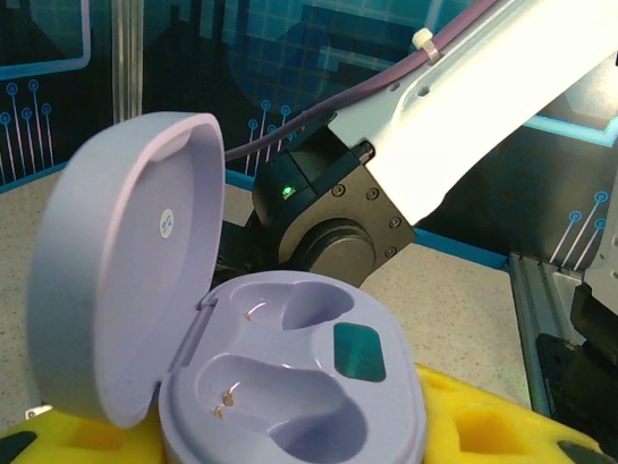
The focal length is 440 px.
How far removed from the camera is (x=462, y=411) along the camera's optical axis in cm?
6.9

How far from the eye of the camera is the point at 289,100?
74.1cm

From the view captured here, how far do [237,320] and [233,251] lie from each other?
152 millimetres

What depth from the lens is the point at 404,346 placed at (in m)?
0.078

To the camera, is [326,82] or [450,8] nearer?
[450,8]

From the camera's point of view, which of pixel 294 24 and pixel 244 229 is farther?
pixel 294 24

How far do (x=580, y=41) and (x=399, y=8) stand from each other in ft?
1.608

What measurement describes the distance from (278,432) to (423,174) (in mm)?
169

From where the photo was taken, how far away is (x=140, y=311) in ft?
0.234

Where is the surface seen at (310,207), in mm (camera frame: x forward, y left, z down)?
(198, 0, -11)

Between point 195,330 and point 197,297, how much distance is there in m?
0.014

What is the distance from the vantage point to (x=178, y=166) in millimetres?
81

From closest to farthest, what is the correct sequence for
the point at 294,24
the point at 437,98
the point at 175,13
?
the point at 437,98
the point at 294,24
the point at 175,13

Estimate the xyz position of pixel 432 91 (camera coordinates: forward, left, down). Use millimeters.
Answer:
(200, -55, -63)

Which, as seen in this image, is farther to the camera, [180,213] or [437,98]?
[437,98]

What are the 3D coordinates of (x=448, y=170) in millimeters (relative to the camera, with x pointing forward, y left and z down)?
(216, -67, -30)

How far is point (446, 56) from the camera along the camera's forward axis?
0.207 metres

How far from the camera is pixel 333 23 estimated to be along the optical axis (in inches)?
26.37

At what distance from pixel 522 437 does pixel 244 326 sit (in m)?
0.045

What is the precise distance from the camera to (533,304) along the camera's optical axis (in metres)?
0.604

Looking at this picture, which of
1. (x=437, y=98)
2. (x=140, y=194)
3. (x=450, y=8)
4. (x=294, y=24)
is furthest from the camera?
(x=294, y=24)

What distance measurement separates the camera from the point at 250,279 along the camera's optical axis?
9.2cm

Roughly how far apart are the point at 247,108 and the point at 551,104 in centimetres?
47.1
